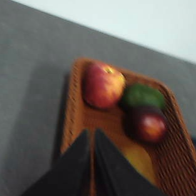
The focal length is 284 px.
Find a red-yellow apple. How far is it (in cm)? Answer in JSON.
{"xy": [103, 84], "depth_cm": 45.0}
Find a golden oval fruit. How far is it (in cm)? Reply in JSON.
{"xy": [137, 158], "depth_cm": 35.8}
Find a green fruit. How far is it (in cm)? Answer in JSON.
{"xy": [142, 96], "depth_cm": 48.4}
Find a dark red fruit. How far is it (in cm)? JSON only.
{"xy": [149, 124], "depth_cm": 42.8}
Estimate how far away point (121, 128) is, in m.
0.468
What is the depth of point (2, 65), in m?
0.507
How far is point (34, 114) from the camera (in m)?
0.438
